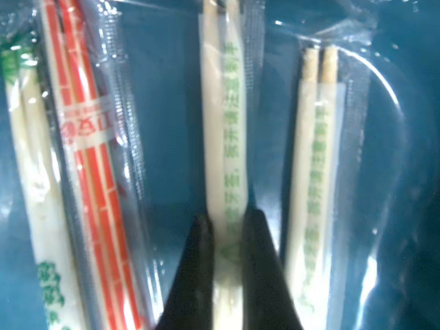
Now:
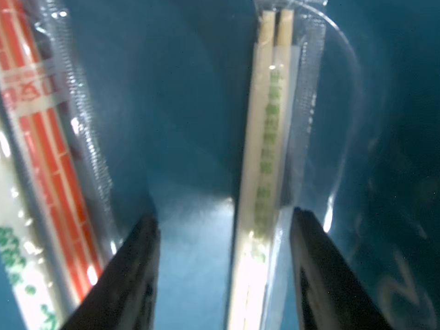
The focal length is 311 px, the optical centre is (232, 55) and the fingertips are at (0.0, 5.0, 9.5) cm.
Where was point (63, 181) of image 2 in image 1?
[109, 218]
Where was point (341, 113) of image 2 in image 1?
[385, 158]
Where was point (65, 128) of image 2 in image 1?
[114, 164]
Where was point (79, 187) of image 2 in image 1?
[123, 225]
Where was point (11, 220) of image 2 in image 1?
[55, 256]
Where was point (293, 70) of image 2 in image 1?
[339, 107]
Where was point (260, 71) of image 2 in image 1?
[306, 107]
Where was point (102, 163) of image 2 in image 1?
[147, 202]
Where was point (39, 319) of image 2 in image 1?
out of view
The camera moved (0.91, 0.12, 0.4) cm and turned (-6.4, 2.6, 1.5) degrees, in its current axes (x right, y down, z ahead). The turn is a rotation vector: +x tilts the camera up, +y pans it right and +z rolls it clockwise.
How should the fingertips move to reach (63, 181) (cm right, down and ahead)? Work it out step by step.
Same point in image 1: (109, 218)
Lens distortion: small
With the camera's turn undone = (109, 218) rotated by (6.4, -2.6, -1.5) degrees = (103, 182)
Disparity in x = 103 - 63 = 40 px
Pixels from centre = 103 - 232 = -129 px
Depth = (focal length × move right - pixels from centre × move ahead) / disparity = (311 × 0.91 - (-129) × 0.4) / 40 = (283.01 - (-51.6)) / 40 = 334.61 / 40 = 8.4 cm
Right of the camera ≈ -4.6 cm
Down from the camera ≈ 3.2 cm
From the fingertips = (right, down, depth) - fingertips = (-4.6, 3.2, 8.4) - (0.0, 5.0, 9.5) = (-4.6, -1.8, -1.1) cm
Between the fingers? no
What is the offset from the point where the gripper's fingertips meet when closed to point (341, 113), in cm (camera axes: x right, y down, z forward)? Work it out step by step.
Same point in image 1: (385, 158)
Lens distortion: small
With the camera's turn undone = (385, 158) rotated by (6.4, -2.6, -1.5) degrees = (366, 115)
Disparity in x = 366 - 341 = 25 px
Pixels from centre = 366 - 232 = 134 px
Depth = (focal length × move right - pixels from centre × move ahead) / disparity = (311 × 0.91 - 134 × 0.4) / 25 = (283.01 - 53.6) / 25 = 229.41 / 25 = 9.2 cm
Right of the camera = (x - centre x) × depth / focal length = (341 - 232) × 9.2 / 311 = 3.2 cm
Down from the camera = (y - centre y) × depth / focal length = (113 - 55) × 9.2 / 311 = 1.7 cm
From the fingertips = (right, down, depth) - fingertips = (3.2, 1.7, 9.2) - (0.0, 5.0, 9.5) = (3.2, -3.3, -0.3) cm
Between the fingers? no
